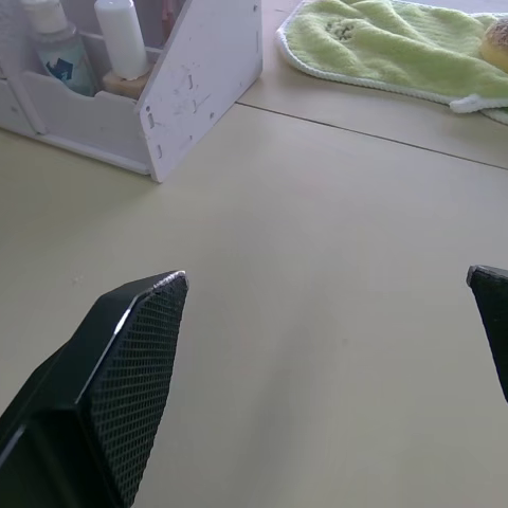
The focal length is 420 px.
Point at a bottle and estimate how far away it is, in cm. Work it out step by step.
Pixel: (59, 47)
Edges: (38, 54), (80, 39)
Apparent size = sqrt((80 - 38)**2 + (54 - 39)**2) = 45 px
Physical size ~ 3.0 cm
Depth = focal length * physical size / apparent size = 420 * 3.0 / 45 = 28.0 cm
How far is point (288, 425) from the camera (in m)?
0.213
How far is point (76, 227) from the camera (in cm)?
29.6
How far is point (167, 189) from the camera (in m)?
0.322
